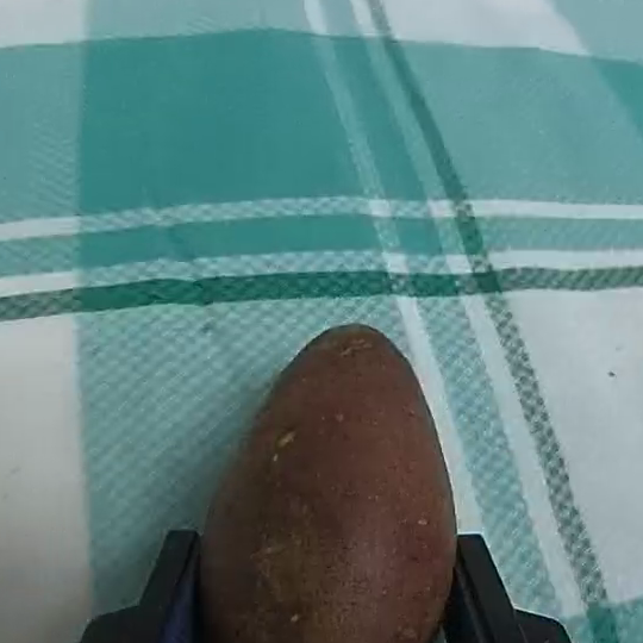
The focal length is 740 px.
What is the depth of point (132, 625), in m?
0.088
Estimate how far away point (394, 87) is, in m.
0.203
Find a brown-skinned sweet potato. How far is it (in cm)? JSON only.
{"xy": [326, 556], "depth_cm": 9.4}
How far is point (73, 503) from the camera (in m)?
0.129
